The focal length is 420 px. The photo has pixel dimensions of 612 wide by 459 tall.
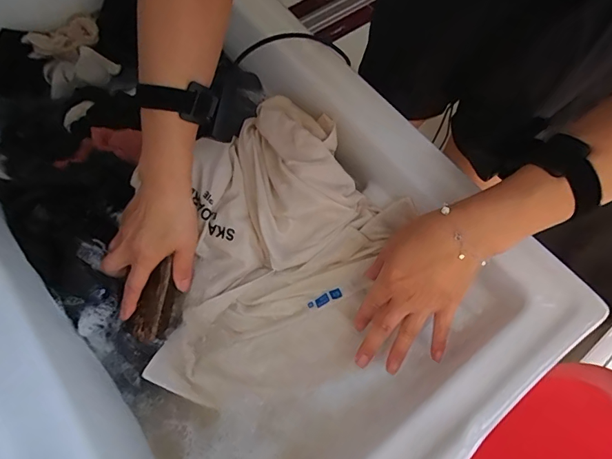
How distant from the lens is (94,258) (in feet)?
1.493

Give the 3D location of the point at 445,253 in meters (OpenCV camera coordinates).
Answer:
(0.117, 0.020, 0.350)

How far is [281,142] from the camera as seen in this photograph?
0.457 m

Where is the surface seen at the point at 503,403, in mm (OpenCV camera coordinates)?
(164, 145, 348)

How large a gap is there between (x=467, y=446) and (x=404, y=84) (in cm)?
47.6

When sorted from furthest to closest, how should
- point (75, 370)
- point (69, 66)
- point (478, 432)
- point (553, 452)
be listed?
point (553, 452) > point (69, 66) > point (75, 370) > point (478, 432)

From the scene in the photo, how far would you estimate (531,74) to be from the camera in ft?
1.536

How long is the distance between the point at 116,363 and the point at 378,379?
275 millimetres

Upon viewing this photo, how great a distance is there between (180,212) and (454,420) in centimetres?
31.2

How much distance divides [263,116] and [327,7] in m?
1.473

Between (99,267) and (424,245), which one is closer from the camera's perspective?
(424,245)

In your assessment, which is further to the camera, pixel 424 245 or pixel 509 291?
pixel 509 291

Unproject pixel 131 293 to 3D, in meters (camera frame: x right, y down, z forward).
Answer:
(-0.185, 0.069, 0.445)

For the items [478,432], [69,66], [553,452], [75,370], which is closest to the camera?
[478,432]

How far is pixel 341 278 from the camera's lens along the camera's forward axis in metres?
0.460

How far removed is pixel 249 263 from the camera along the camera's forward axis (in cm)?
47.2

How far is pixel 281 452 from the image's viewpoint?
41.1 centimetres

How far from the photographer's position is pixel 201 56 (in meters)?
0.377

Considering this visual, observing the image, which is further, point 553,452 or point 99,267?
point 553,452

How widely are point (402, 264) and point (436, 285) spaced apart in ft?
0.114

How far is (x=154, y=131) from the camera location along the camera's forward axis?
0.391 m

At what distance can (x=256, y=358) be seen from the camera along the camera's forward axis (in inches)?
17.78

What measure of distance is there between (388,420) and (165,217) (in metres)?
0.300
